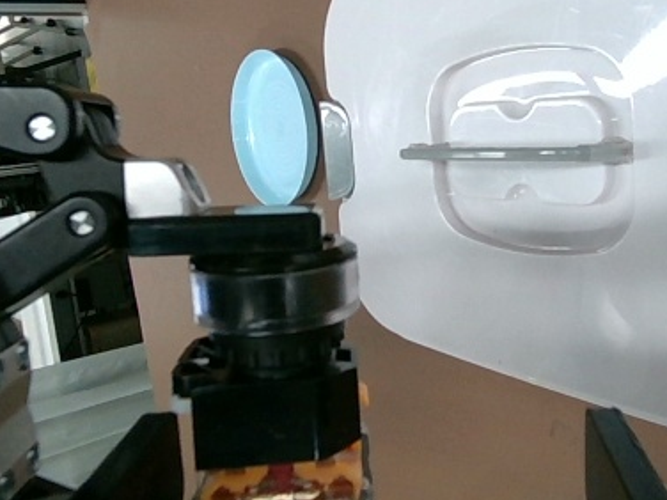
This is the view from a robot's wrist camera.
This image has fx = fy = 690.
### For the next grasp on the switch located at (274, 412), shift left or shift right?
My answer: left.

